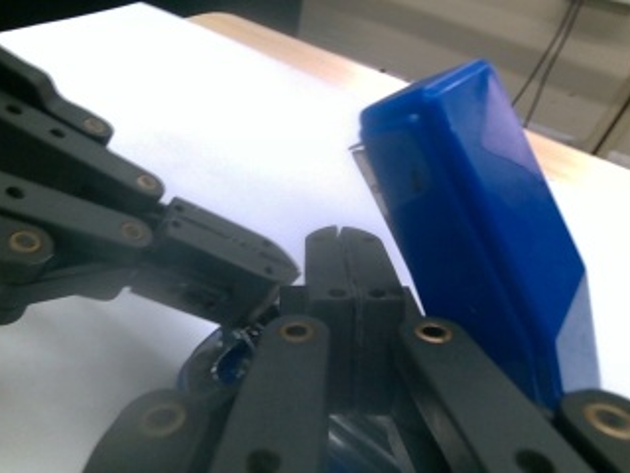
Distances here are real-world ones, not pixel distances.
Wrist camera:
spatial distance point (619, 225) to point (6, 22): 80 centimetres
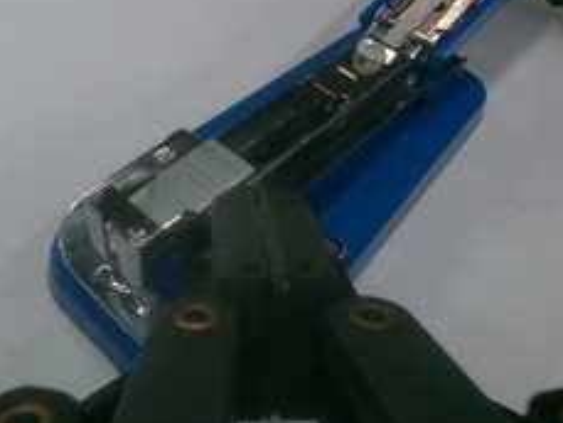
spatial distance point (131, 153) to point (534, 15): 16 centimetres
